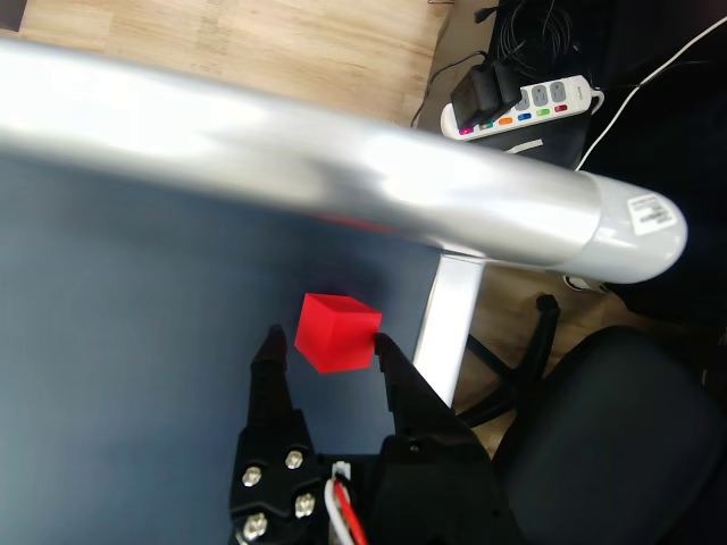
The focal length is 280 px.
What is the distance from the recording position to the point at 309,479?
0.073 metres

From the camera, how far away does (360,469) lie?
0.078 meters

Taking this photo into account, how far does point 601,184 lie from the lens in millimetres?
50

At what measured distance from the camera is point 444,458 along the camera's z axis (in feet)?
0.257
